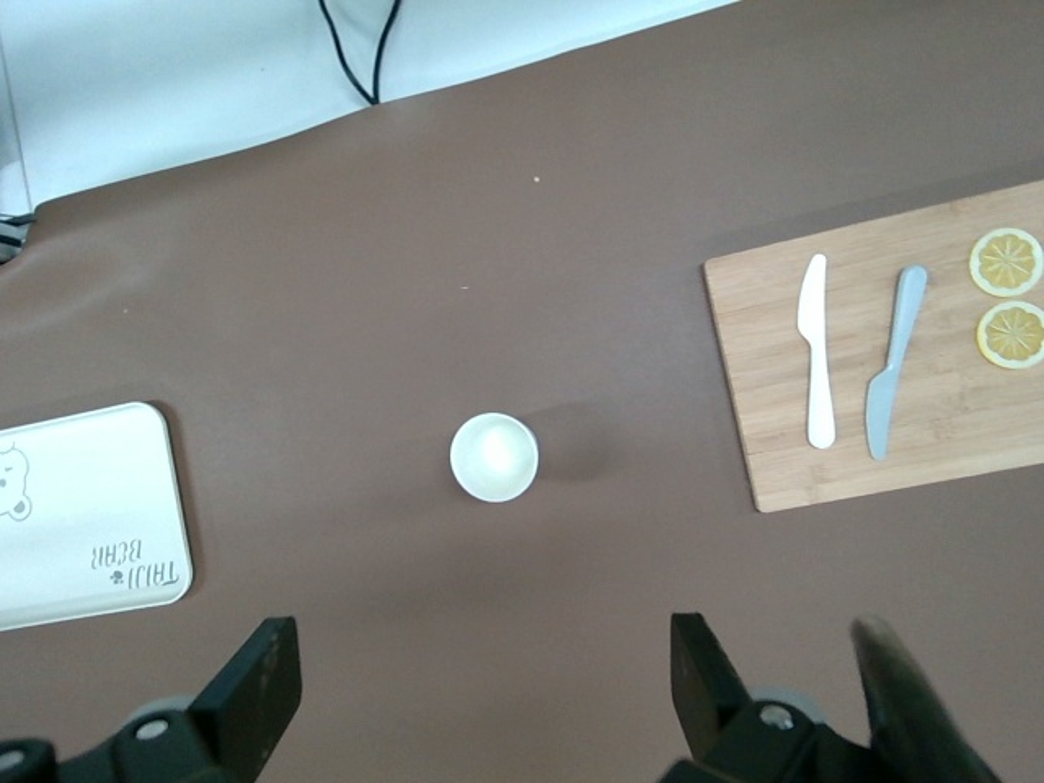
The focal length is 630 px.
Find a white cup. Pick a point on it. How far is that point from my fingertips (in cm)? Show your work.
Where the fingertips would meet: at (484, 623), depth ≈ 16.4 cm
White cup: at (495, 455), depth ≈ 56.3 cm
Ahead = object depth − fingertip depth = 56.3 − 16.4 = 39.9 cm
Right of the fingertips ≈ -1.7 cm
Down from the fingertips ≈ -0.5 cm
Distance = √(ahead² + right² + down²) = √(39.9² + (-1.7)² + (-0.5)²) = 39.9 cm
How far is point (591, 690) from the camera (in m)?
0.613
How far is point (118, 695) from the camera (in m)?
0.693
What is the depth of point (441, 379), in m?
0.635
